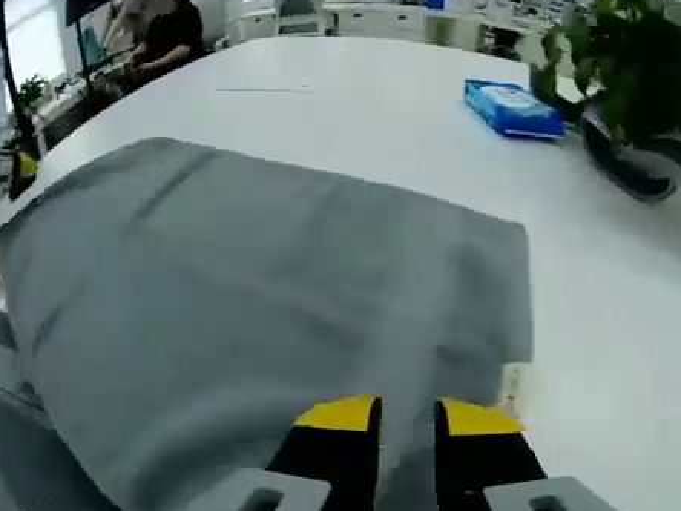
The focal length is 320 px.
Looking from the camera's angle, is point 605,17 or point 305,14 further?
point 305,14

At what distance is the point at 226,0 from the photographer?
1.78 meters

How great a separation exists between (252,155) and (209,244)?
0.15m

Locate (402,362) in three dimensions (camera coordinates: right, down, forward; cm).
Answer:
(3.5, 6.4, 18.1)

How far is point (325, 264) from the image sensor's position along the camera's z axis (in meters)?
0.24

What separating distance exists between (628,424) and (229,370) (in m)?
0.26

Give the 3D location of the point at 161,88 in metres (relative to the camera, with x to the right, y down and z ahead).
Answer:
(-0.523, -0.447, 0.717)

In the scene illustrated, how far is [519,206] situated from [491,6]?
330.5 cm

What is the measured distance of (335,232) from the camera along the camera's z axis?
0.858 feet

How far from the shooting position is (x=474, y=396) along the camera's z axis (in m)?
0.16

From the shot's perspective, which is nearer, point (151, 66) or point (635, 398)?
point (635, 398)

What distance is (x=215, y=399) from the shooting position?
0.565ft

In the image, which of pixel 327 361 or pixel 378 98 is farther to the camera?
pixel 378 98

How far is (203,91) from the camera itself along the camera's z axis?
0.61m

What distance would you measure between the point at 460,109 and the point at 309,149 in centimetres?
25.8

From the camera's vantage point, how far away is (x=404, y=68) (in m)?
0.63

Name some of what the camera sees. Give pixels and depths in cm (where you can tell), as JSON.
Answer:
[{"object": "table", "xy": [634, 315], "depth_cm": 17.3}, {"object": "towel", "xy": [250, 286], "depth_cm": 23.0}, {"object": "blue packet", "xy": [519, 108], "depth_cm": 36.9}, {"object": "potted plant", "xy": [657, 69]}]

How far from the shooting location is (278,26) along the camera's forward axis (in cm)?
232.2
